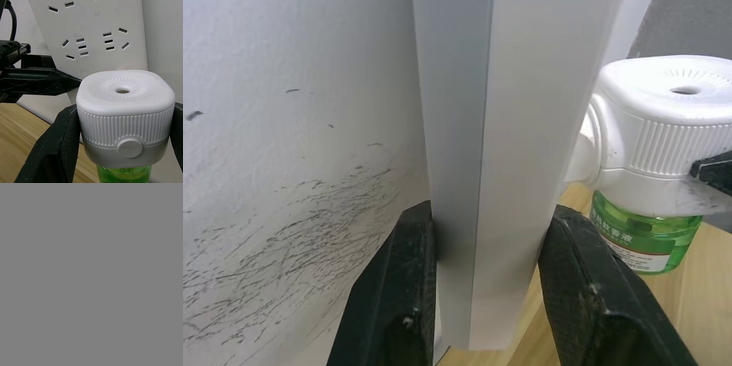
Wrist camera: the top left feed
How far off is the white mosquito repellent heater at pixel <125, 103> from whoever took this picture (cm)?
7.2
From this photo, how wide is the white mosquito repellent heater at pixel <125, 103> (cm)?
4.9
